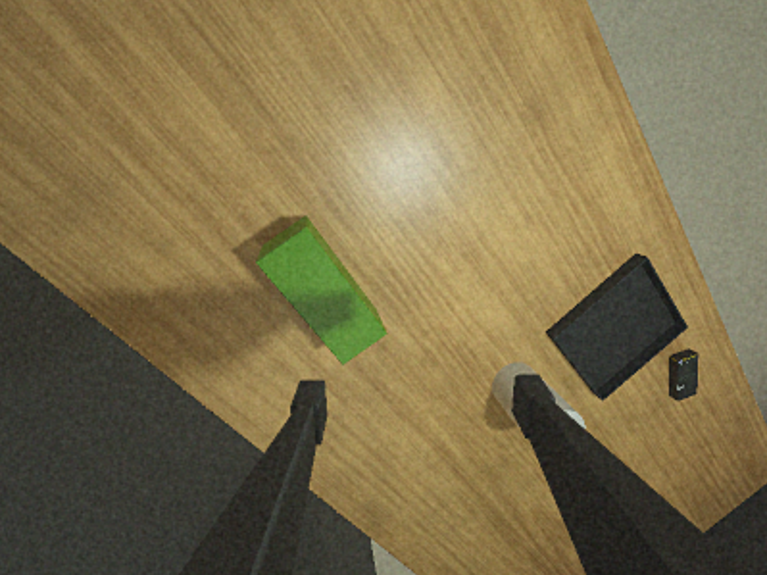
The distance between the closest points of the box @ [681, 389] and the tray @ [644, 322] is 4 cm.
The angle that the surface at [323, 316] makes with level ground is 0°.
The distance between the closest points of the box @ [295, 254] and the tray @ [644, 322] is 20 cm.
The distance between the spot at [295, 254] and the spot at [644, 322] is 42 cm.
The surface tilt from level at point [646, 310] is 0°.
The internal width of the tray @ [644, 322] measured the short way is 12 cm.
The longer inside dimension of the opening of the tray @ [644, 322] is 13 cm.
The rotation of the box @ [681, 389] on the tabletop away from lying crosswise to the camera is 76°.
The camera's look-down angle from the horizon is 68°.
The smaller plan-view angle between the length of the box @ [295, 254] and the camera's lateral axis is 57°.
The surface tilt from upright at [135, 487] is 0°.
